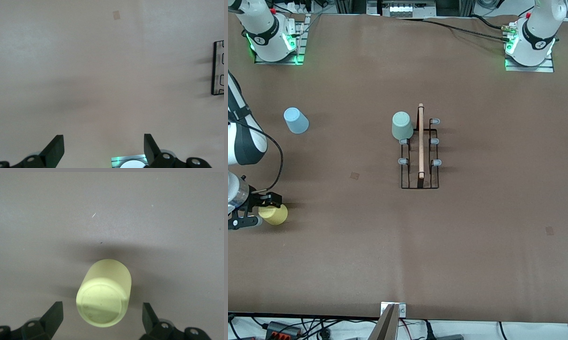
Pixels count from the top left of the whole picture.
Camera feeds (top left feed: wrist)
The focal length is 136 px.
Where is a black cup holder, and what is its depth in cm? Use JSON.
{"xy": [217, 68], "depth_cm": 55.9}
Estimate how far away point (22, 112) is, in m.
0.596
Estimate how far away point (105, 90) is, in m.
0.577
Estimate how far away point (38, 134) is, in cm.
62.7
